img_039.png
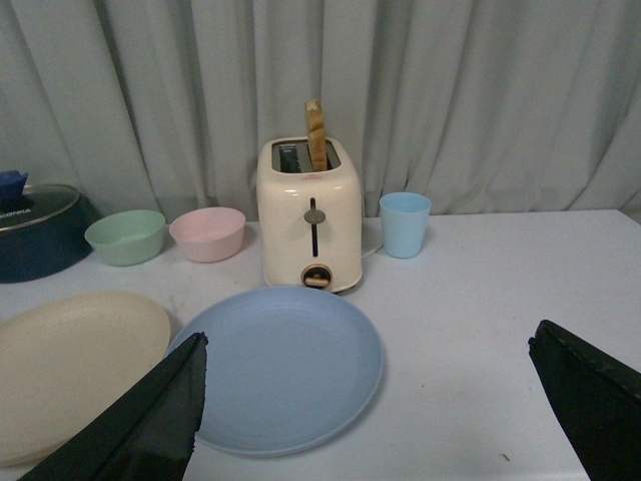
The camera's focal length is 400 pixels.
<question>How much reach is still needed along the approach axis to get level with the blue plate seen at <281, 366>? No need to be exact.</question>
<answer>23 cm.</answer>
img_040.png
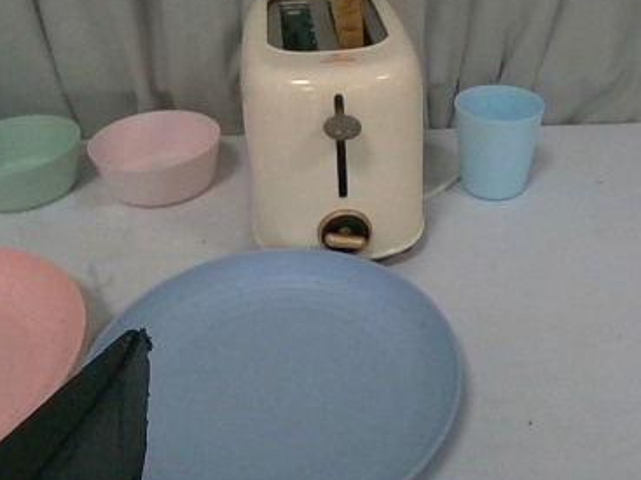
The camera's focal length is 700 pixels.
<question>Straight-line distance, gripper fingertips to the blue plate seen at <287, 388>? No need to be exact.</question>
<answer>35 cm.</answer>
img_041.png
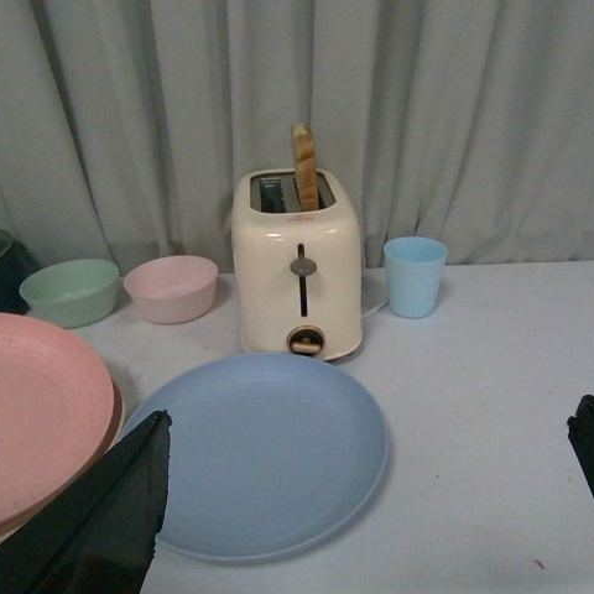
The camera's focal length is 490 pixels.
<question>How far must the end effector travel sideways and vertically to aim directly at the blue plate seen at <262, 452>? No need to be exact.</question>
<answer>Left: 5 cm and down: 26 cm.</answer>
